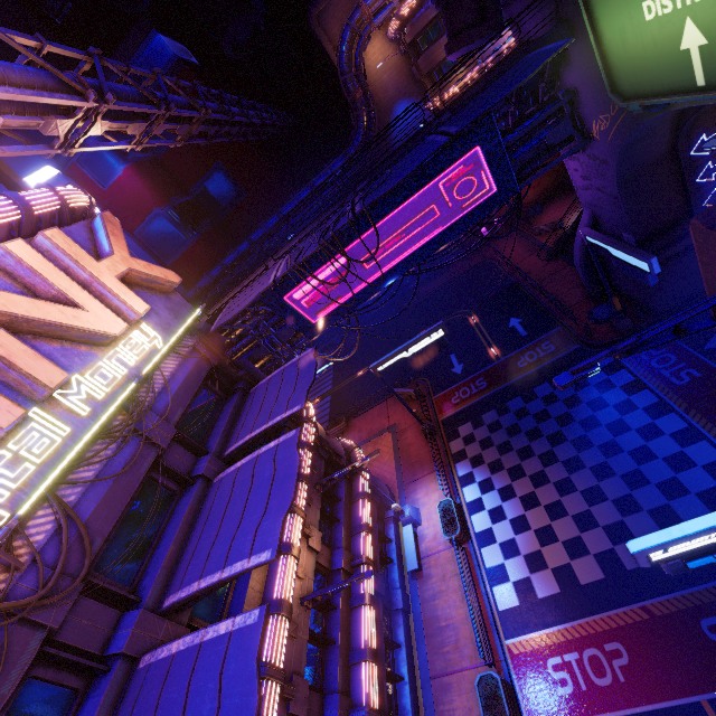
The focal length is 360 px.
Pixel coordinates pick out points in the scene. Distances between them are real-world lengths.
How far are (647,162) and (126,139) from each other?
53.2m

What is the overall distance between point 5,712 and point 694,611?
19.1 meters

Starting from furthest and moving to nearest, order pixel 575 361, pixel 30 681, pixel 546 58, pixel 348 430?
pixel 348 430 > pixel 575 361 > pixel 546 58 > pixel 30 681

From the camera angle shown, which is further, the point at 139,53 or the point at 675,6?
the point at 139,53

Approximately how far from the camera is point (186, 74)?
140 feet

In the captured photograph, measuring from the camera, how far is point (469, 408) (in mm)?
25328

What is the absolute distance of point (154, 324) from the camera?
42.1 ft

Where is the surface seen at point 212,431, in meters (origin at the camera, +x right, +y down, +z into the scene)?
(-5.93, 2.97, 14.53)

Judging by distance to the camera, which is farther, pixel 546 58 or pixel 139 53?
pixel 139 53

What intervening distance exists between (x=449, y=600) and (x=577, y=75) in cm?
2434

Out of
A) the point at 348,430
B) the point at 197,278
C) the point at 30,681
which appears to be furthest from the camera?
the point at 197,278

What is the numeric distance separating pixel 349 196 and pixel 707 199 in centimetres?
1802

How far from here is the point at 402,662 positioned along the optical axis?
628 inches

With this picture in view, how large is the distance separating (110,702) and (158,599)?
6.60 ft

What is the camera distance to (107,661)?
8.15 m

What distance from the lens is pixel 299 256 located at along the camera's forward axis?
14914mm

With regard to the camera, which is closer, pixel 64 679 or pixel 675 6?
pixel 64 679

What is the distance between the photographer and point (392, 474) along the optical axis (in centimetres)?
2531

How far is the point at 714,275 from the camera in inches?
251

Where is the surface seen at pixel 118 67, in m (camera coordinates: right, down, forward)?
(-9.99, -12.08, 14.90)

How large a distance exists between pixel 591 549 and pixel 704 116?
19649 mm

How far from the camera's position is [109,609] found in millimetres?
8727

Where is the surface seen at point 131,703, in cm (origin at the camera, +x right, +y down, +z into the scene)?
(-465, 708, 735)
